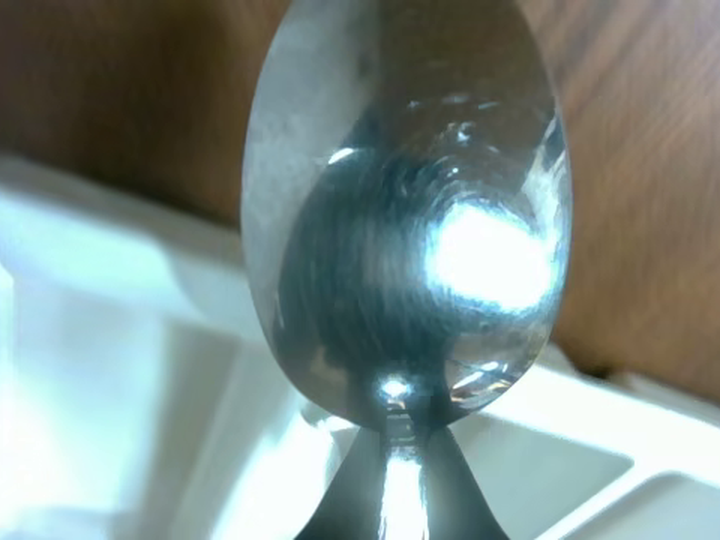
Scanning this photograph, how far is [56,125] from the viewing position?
135mm

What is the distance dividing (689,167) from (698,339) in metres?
0.07

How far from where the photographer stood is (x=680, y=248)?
0.14m

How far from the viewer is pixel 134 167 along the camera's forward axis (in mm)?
140

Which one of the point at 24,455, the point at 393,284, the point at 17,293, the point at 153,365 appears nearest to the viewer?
the point at 393,284

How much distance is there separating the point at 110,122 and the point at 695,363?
0.21 meters

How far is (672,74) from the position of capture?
0.376 ft

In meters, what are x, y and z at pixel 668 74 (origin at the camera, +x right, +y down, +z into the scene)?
(0.077, -0.049, 0.115)

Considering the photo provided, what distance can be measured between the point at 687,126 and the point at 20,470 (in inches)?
11.75

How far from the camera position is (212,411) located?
202 mm

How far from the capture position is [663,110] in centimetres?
12.0

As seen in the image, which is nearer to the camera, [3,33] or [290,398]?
[3,33]

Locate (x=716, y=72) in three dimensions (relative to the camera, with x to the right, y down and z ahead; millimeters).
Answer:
(89, -50, 113)

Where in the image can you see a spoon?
(407,225)

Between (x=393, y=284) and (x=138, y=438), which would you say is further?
(x=138, y=438)

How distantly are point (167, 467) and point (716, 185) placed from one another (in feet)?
0.80

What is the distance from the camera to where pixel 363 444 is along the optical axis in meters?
0.08

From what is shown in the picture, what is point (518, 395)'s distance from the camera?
122mm
